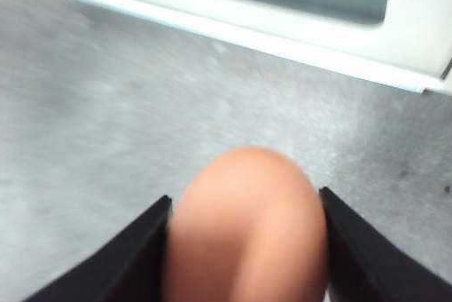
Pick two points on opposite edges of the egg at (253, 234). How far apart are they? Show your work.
Real size ~ 3.9 cm
Opposite edges: (167, 234), (326, 234)
Apparent size = 326 - 167 = 159 px
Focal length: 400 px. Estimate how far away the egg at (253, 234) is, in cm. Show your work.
Distance from the camera = focal length * real size / apparent size = 400 * 3.9 / 159 = 9.8 cm
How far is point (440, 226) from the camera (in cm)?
22.1
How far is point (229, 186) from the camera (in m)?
0.10
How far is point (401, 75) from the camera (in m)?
0.22
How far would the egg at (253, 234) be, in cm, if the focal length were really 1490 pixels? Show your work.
Distance from the camera = focal length * real size / apparent size = 1490 * 3.9 / 159 = 36.5 cm
